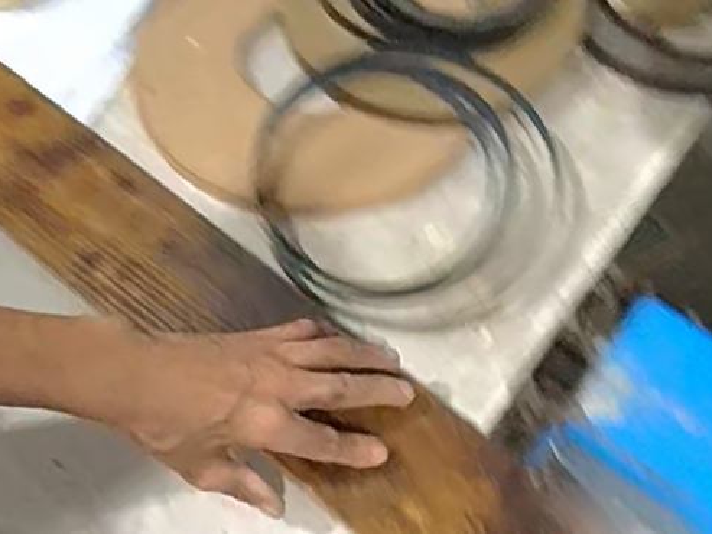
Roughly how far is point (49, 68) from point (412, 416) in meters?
0.435

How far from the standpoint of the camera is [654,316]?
47.0cm

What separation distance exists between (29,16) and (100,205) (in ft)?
0.849

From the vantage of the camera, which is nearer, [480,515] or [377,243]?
[480,515]

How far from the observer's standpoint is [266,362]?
0.457m

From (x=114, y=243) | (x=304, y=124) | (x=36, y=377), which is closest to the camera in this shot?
(x=36, y=377)

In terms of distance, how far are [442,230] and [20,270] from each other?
0.322 metres

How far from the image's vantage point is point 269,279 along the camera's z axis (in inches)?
22.80

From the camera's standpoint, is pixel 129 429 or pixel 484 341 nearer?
pixel 129 429

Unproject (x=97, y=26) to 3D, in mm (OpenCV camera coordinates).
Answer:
(-222, -207, 703)

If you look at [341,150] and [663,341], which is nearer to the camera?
[663,341]

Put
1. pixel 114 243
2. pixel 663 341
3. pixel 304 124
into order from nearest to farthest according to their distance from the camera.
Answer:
pixel 663 341
pixel 114 243
pixel 304 124

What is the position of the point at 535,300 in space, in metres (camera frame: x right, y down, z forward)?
(0.133, 0.025, 0.600)

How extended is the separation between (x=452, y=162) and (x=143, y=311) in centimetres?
26.7

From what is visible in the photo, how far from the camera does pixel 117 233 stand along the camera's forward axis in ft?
1.904

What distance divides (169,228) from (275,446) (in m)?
0.211

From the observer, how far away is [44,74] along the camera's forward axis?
696 mm

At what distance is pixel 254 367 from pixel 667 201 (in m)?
1.512

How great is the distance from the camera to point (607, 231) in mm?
634

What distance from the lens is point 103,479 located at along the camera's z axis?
1.753 ft

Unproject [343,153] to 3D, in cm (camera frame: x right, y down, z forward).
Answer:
(-1.0, -9.0, 64.2)

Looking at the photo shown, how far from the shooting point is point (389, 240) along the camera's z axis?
2.057ft

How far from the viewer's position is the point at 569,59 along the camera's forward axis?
0.710 metres
